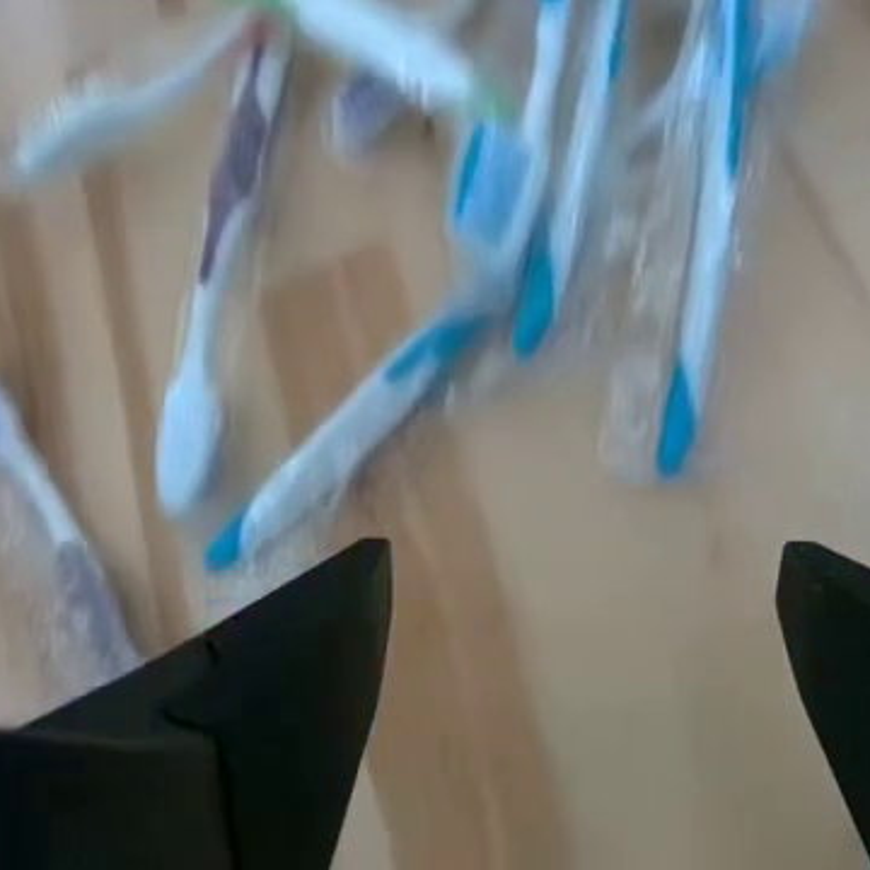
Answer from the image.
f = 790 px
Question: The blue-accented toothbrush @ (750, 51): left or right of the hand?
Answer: right

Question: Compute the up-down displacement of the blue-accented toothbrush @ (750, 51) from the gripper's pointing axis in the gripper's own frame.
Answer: up 7.4 cm

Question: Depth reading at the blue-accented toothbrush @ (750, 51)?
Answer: around 16.6 cm

